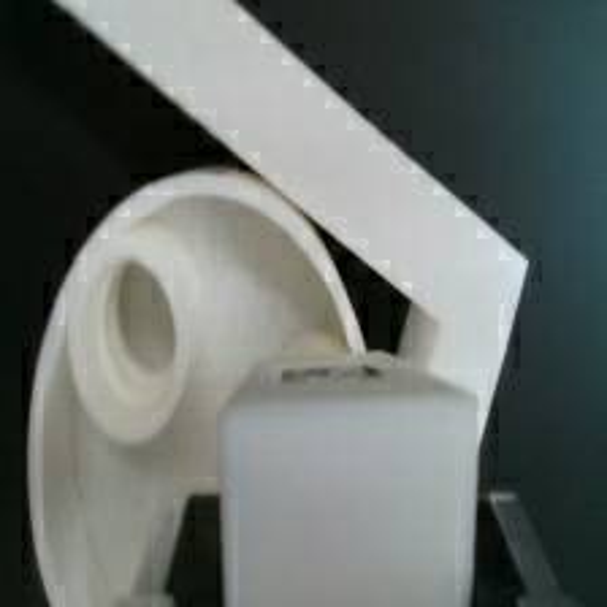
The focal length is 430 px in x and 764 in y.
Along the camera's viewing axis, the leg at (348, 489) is 2.5 in out.
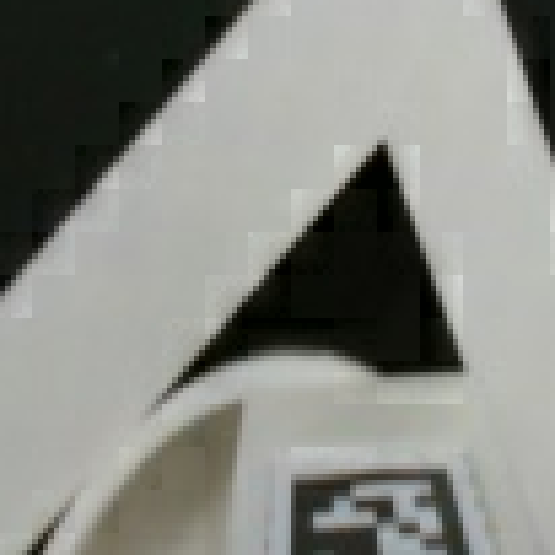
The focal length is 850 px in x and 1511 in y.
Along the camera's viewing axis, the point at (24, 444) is 5.3 in out.
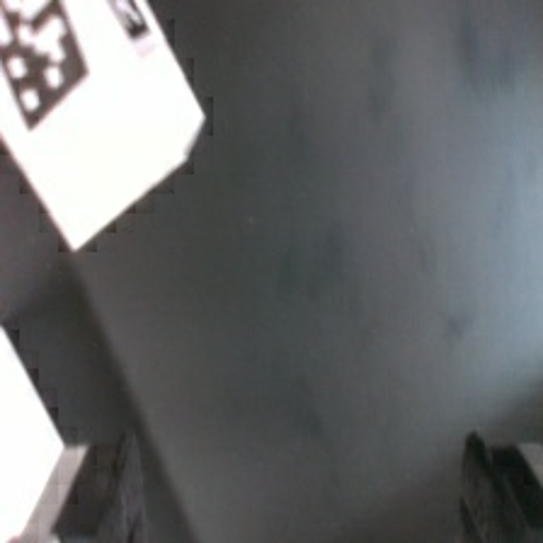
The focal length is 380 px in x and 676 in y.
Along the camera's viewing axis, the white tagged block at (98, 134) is 3.9 in out.
